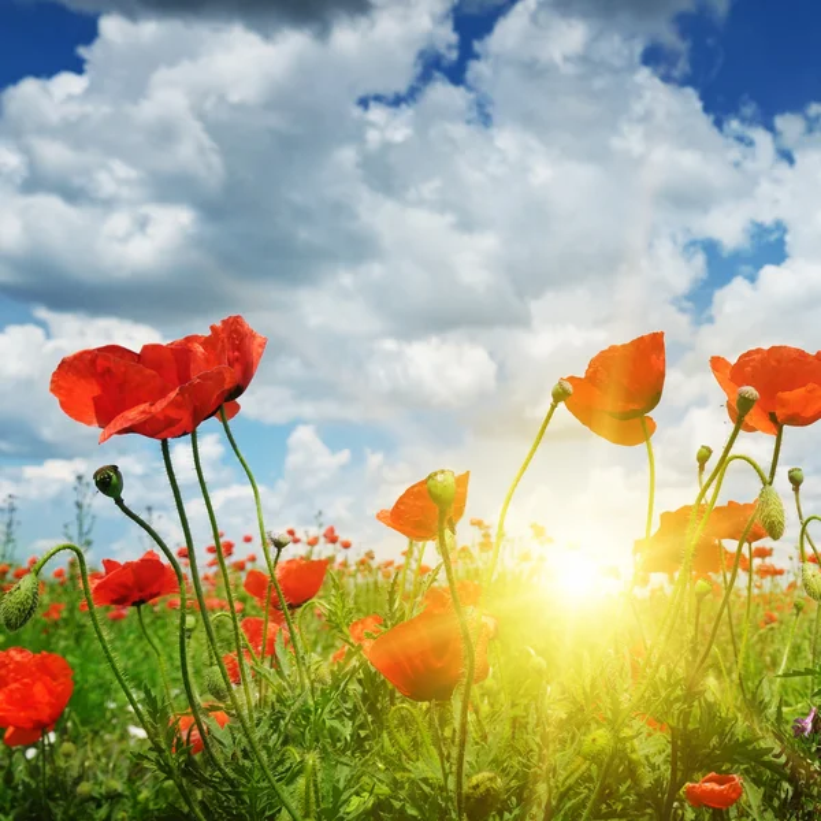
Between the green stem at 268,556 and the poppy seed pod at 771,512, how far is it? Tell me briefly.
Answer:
About 19.6 cm apart.
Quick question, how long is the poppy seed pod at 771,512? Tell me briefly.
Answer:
I make the poppy seed pod at 771,512 about 2.2 cm.
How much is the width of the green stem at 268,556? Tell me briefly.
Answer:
About 0.2 cm across.
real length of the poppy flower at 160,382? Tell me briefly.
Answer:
Roughly 7.4 cm.
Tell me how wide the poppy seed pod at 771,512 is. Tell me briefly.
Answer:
About 1.0 cm.
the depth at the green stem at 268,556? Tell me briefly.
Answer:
I'd estimate 53.7 cm.
